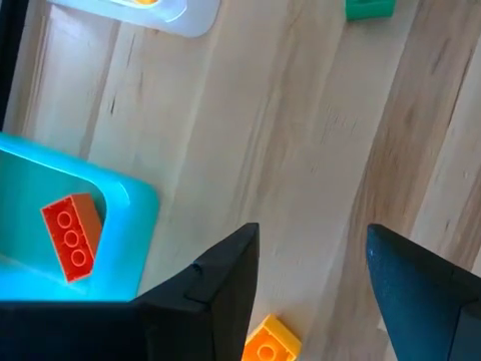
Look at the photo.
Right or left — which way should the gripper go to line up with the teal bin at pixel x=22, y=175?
left
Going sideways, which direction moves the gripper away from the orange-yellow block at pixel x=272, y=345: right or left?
right
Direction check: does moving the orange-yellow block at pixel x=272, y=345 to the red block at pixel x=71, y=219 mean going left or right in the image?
left
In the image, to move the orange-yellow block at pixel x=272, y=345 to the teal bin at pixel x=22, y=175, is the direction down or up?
up
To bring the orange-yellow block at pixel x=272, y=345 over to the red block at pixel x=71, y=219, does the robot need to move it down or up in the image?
up
